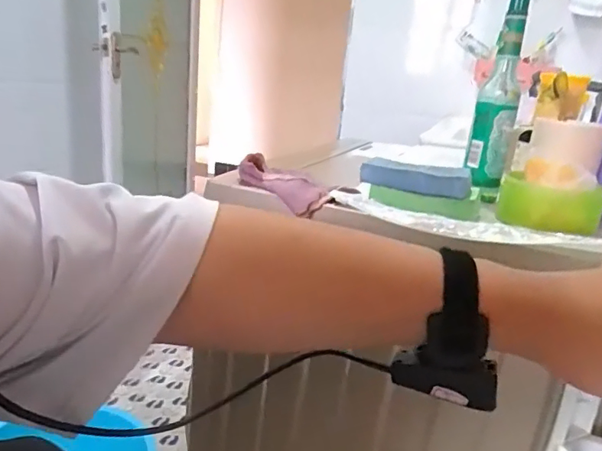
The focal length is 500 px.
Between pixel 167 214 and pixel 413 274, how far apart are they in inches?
6.23

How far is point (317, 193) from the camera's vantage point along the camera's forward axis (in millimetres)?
537

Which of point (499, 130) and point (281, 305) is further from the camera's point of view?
point (499, 130)

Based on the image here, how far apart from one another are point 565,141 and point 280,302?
420 mm

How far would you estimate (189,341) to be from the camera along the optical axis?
0.331 meters

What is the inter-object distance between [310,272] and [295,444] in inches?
25.36

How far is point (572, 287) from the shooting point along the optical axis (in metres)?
0.297

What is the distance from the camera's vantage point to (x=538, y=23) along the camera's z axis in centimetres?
158.9

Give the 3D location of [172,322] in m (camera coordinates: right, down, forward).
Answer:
(-0.083, 0.063, 0.318)

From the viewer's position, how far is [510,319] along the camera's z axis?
12.01 inches

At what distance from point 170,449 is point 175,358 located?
1.201ft

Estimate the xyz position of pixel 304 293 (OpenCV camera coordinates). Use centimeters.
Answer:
(0.2, 4.4, 32.0)

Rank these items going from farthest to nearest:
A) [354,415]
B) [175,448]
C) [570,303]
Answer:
[175,448] → [354,415] → [570,303]

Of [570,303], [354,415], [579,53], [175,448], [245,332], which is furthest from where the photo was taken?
[579,53]

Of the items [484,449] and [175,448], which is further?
[175,448]

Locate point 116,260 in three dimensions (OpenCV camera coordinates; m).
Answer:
(-0.107, 0.020, 0.283)

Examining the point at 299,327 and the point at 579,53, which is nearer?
the point at 299,327

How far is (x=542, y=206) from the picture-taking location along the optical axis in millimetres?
508

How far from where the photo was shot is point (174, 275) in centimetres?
29.7

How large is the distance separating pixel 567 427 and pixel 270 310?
0.297m

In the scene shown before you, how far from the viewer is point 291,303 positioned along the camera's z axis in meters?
0.322

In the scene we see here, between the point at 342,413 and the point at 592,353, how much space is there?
23.20 inches

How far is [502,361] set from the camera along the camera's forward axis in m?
0.500
